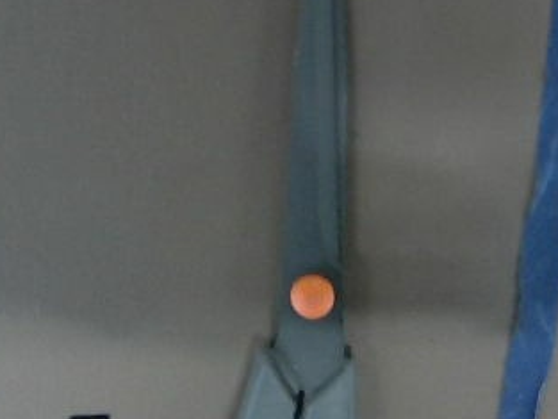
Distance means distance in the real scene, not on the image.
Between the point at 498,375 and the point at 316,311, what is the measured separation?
0.048m

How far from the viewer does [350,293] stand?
0.198 meters

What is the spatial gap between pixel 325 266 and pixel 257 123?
1.45 inches

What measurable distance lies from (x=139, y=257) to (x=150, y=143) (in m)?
0.028

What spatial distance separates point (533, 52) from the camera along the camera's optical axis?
0.590 ft

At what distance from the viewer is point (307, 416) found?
0.664 ft

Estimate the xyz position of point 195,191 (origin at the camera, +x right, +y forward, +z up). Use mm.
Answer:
(-19, 192, 4)

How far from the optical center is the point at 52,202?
0.635 feet

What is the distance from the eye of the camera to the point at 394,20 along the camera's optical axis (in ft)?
0.587

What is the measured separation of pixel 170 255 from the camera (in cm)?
19.7

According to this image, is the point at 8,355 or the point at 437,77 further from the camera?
the point at 8,355

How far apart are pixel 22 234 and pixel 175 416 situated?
58 mm

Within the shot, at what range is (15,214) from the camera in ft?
0.639

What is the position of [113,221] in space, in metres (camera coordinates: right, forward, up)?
(-0.039, 0.194, -0.003)

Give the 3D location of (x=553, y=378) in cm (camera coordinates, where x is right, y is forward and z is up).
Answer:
(6.6, 20.3, -4.1)

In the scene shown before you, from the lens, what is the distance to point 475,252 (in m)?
0.194

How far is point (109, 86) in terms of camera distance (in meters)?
0.185

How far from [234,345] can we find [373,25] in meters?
0.083

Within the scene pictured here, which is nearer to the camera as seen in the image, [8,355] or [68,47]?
[68,47]

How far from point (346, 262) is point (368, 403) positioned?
0.037 meters
